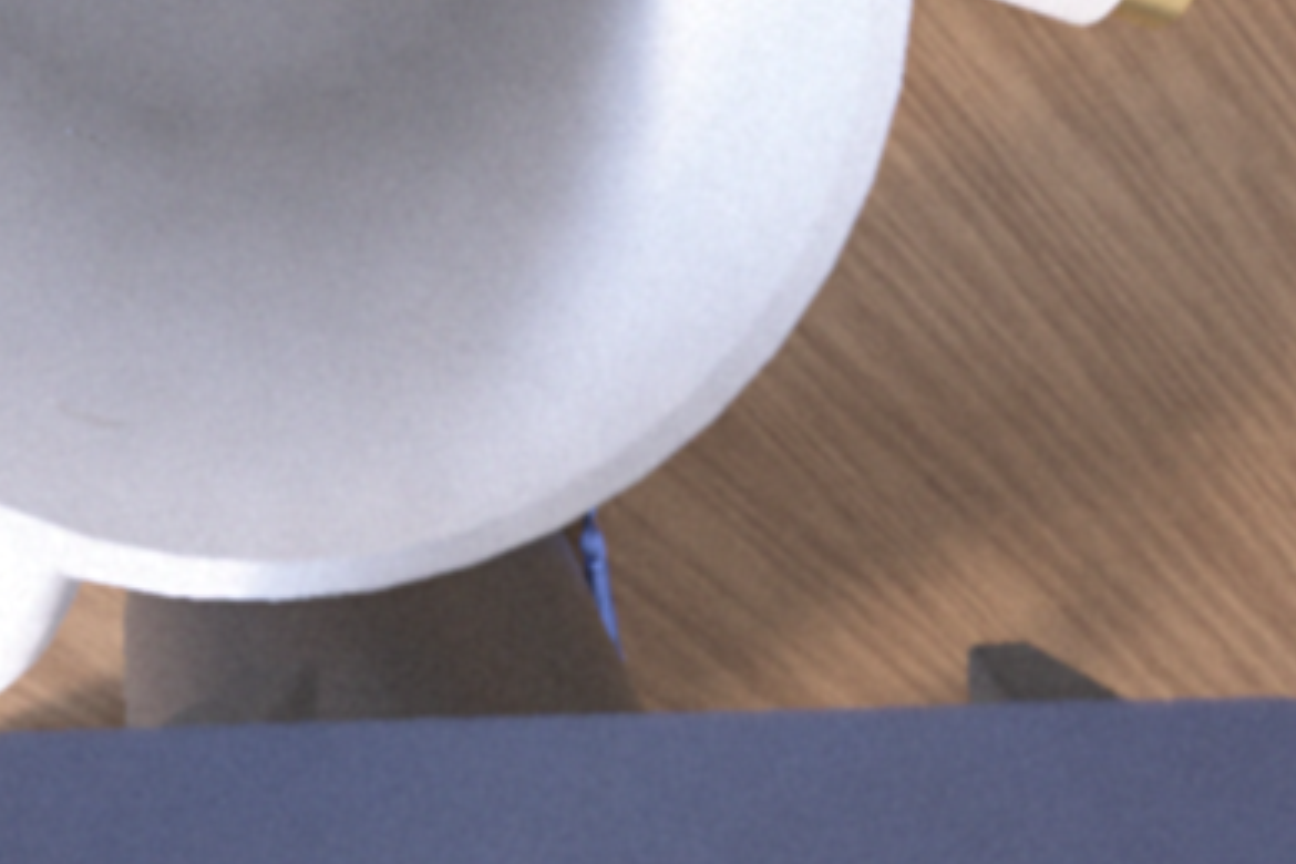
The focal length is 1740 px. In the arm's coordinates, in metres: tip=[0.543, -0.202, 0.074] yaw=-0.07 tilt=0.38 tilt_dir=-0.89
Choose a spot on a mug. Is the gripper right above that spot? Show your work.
Mug: pixel (237, 44)
Going straight down, the gripper lands at: (425, 222)
Gap right in the image ≈ -0.022 m
Gap up in the image ≈ 0.029 m
Image right, in the arm's axes = (cos(yaw), sin(yaw)) = (cos(-0.07), sin(-0.07)) = (0.998, -0.070)
Image up, in the arm's axes = (-sin(yaw), cos(yaw)) = (0.070, 0.998)
Move = gap right × image right + gap up × image up = -0.022 × (0.998, -0.070) + 0.029 × (0.070, 0.998) = (-0.020, 0.030) m
Goal = tip + move = (0.543, -0.202) + (-0.020, 0.030) = (0.523, -0.172) m
Length of the move = √((-0.020)² + 0.030²) = 0.036 m
Lined up (within 0.02 m)? 0.036 ≥ 0.02, so no
